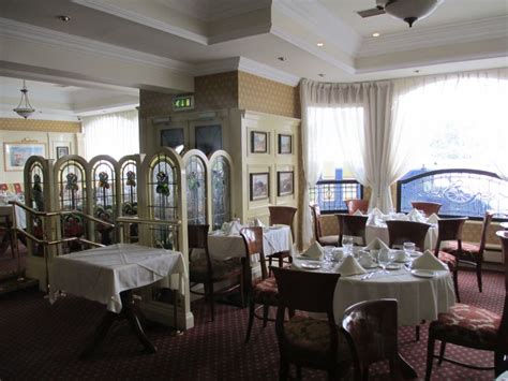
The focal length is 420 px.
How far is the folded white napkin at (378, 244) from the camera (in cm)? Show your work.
Edge pixels: (365, 248), (389, 247)
True size ≈ 22.8 cm
Size in pixels = √((389 - 365)² + (248 - 247)²) = 24 px
Distance from the camera = focal length × true size / size in pixels = 420 × 22.8 / 24 = 399.0 cm
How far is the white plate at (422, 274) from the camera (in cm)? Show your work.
Edge pixels: (411, 272), (434, 274)
True size ≈ 18.6 cm
Size in pixels = √((434 - 411)² + (274 - 272)²) = 23 px
Distance from the camera = focal length × true size / size in pixels = 420 × 18.6 / 23 = 339.7 cm
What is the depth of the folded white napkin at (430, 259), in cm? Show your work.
Edge pixels: (411, 264), (448, 267)
True size ≈ 29.7 cm
Size in pixels = √((448 - 411)² + (267 - 264)²) = 37 px
Distance from the camera = focal length × true size / size in pixels = 420 × 29.7 / 37 = 337.1 cm
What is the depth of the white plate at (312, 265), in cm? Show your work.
Edge pixels: (300, 265), (322, 265)
True size ≈ 18.1 cm
Size in pixels = 322 - 300 = 22 px
Distance from the camera = focal length × true size / size in pixels = 420 × 18.1 / 22 = 345.5 cm
